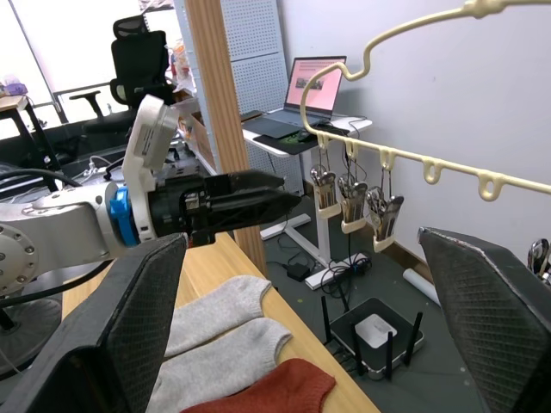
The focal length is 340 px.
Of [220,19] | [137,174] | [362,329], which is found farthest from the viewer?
[362,329]

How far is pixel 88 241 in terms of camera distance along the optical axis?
251mm

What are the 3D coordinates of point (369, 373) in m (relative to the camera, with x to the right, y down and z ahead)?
(0.263, 0.485, 0.976)

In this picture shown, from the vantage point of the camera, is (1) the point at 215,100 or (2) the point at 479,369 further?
(1) the point at 215,100

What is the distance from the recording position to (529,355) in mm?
61

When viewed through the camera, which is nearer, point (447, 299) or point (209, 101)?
point (447, 299)

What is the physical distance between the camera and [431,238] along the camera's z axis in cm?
9.9

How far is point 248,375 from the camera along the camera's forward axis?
0.379m

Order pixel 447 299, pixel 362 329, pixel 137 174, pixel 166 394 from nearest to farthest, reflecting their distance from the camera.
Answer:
pixel 447 299, pixel 137 174, pixel 166 394, pixel 362 329

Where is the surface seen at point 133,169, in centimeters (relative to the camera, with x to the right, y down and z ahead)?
(-10.2, -2.6, 23.5)

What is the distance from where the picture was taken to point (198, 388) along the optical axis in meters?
0.366

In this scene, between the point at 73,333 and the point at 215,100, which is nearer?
the point at 73,333

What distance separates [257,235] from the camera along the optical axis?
0.640m

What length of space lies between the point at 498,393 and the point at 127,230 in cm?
24.4

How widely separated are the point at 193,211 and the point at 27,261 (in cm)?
12.3

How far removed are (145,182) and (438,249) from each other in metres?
0.207

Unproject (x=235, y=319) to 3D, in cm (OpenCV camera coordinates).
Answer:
(-5.9, 15.4, 45.8)

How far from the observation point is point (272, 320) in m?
0.438

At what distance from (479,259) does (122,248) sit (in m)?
0.250

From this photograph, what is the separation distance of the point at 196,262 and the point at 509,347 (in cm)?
55.6

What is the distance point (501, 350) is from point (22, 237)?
0.279 meters

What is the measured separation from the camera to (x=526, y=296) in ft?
0.209

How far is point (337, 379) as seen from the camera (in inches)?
14.38
